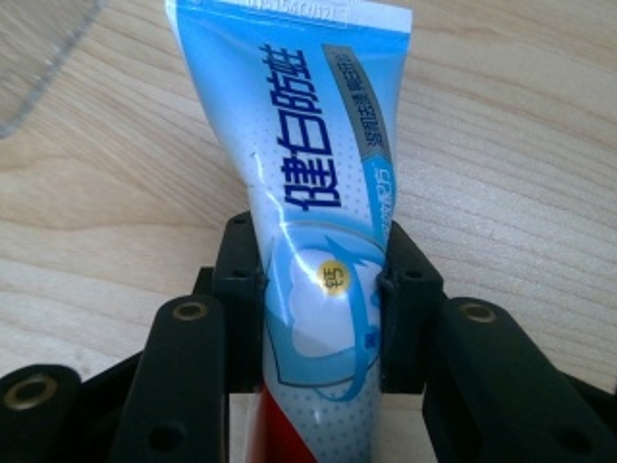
How do the point at (41,384) and the point at (2,209) compare, which is closer to the camera? Reply in plain English. The point at (41,384) is nearer.
What distance separates the point at (141,435) from the point at (41,384)? Measure in cm. Reply in plain English. My estimate is 2.1 centimeters.
Which of these is closer to the viewer: the point at (141,435) or the point at (313,433)? Reply in plain English. The point at (141,435) is nearer.
Estimate depth: the point at (107,83). Measure in cm. Reply in plain English. 13.3 centimeters from the camera.
How far away from the viewer does the point at (116,116) sit? Measure in cm. Reply in plain English. Maybe 13.1 centimeters.
